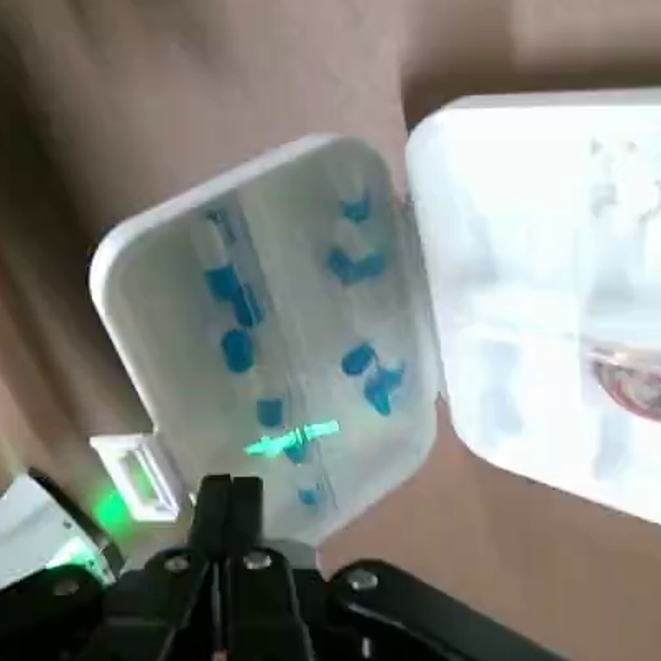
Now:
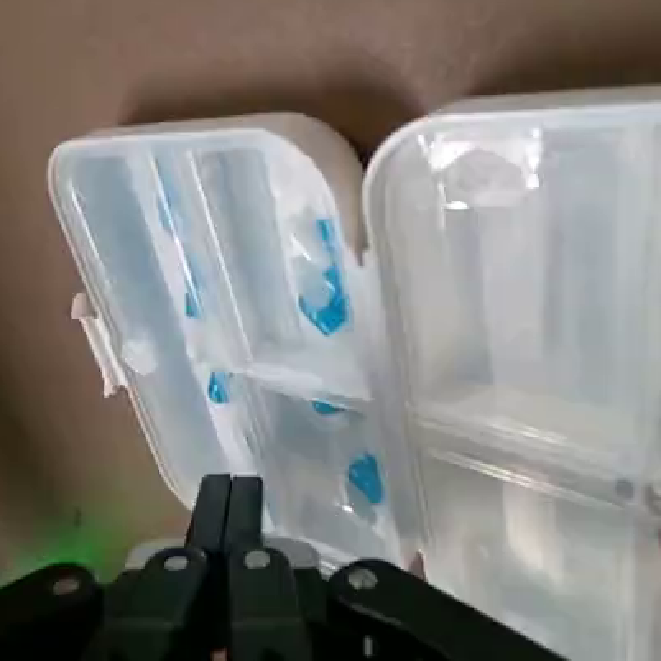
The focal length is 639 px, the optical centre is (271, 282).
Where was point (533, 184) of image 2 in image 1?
[517, 148]
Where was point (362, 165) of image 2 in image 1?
[412, 132]
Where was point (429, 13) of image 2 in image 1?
[455, 36]
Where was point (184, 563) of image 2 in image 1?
on the gripper
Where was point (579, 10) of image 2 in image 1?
[547, 39]
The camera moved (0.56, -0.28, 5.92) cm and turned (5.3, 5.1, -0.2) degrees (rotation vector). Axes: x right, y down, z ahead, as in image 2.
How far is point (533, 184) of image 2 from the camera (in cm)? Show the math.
Same point in image 1: (517, 148)
Lens distortion: small
Corrected for the turn = (517, 148) rotated by (-5.3, -5.1, 0.2) degrees = (451, 212)
Disparity in x = 451 - 533 = -82 px
Pixels from centre = 451 - 271 = 180 px
Depth = (focal length · move right - pixels from centre · move ahead) / disparity = (639 · 0.56 - 180 · 5.92) / (-82) = (357.84 - 1065.6) / (-82) = -707.76 / (-82) = 8.6 cm
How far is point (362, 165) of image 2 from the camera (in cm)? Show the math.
Same point in image 1: (412, 132)
Lens distortion: small
Corrected for the turn = (412, 132) rotated by (-5.3, -5.1, 0.2) degrees = (352, 195)
Disparity in y = 195 - 165 = 30 px
Pixels from centre = 195 - 282 = -87 px
Depth = (focal length · move down - pixels from centre · move ahead) / disparity = (639 · (-0.28) - (-87) · 5.92) / 30 = (-178.92 - (-515.04)) / 30 = 336.12 / 30 = 11.2 cm
